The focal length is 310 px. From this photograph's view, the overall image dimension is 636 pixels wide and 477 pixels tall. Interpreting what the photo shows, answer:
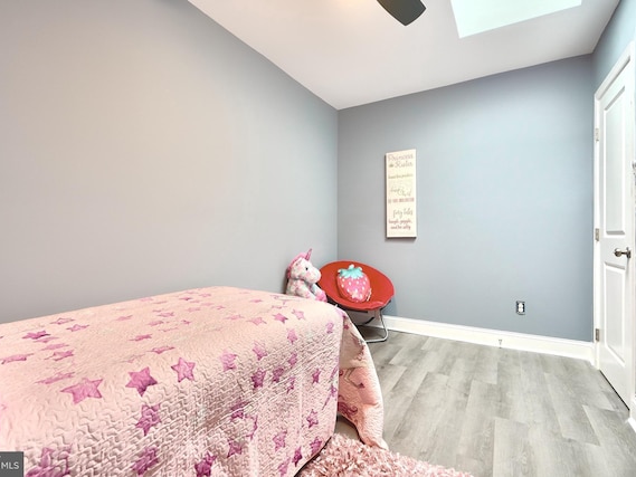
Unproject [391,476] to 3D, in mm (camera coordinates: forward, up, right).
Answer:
(1255, -957, 292)

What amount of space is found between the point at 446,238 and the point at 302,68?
2.08 meters

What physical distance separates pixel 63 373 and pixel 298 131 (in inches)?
105

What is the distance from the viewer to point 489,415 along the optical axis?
1.75 meters

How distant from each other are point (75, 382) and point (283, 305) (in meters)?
0.84

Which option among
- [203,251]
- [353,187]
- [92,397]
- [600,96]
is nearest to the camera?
[92,397]

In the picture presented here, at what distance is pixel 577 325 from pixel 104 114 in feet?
11.9

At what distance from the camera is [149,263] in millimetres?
1681

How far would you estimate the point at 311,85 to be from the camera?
3023mm

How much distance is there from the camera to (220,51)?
2123 mm

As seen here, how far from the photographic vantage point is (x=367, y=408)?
147 centimetres

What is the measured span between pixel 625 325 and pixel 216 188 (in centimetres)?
269

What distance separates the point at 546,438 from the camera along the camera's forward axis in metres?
1.56

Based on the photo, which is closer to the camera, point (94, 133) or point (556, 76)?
point (94, 133)

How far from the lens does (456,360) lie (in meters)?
2.52

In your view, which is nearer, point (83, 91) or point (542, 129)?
point (83, 91)

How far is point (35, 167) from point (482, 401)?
8.53ft

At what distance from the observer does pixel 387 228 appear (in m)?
3.36

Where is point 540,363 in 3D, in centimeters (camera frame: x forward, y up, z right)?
(249, -97, 172)

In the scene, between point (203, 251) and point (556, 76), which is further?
point (556, 76)

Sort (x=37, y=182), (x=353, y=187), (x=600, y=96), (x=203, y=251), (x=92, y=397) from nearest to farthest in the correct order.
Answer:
(x=92, y=397) → (x=37, y=182) → (x=203, y=251) → (x=600, y=96) → (x=353, y=187)

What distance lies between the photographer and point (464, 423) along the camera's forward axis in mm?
1664

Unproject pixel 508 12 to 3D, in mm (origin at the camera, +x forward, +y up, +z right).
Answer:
(2170, 1543, 1290)
